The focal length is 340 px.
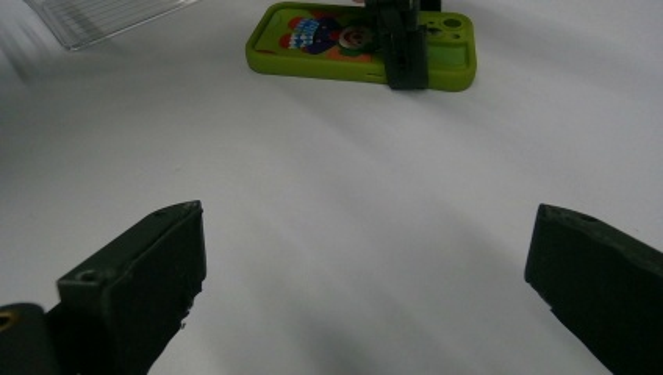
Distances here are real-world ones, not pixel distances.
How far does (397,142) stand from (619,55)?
17.4 centimetres

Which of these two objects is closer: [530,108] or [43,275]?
[43,275]

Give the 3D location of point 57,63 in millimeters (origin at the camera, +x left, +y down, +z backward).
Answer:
(204, -92, -250)

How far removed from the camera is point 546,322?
0.432ft

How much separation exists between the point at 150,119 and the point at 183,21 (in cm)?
11.7

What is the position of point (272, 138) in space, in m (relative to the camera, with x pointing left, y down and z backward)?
(0.034, -0.028, -0.196)

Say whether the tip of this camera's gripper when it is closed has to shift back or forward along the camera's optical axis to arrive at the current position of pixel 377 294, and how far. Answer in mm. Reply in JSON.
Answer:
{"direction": "forward", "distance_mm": 29}

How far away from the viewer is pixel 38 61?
252 mm

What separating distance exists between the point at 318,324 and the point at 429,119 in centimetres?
13.0

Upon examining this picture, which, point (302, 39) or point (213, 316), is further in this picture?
point (302, 39)

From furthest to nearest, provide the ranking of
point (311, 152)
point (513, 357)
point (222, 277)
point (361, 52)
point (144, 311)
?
point (361, 52)
point (311, 152)
point (222, 277)
point (513, 357)
point (144, 311)

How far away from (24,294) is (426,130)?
209 millimetres

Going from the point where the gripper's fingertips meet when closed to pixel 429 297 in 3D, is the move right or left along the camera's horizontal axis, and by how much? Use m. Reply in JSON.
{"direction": "right", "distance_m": 0.031}

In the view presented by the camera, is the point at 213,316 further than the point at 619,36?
No

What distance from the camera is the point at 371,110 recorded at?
20.5 cm

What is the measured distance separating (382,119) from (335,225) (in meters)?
0.076

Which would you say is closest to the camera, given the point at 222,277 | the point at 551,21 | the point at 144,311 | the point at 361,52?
the point at 144,311

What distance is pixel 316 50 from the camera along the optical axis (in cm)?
22.6

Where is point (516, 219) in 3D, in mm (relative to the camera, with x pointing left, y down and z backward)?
(-87, 15, -158)

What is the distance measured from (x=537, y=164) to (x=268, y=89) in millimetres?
164

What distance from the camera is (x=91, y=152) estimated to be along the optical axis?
196 millimetres

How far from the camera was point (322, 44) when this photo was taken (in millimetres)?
229

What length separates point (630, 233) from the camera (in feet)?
0.496

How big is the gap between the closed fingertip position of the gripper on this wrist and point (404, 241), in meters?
0.052

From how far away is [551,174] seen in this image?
0.567 feet

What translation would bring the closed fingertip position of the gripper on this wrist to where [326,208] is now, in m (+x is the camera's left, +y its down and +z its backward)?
(0.012, 0.004, -0.054)

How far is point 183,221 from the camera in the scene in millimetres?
77
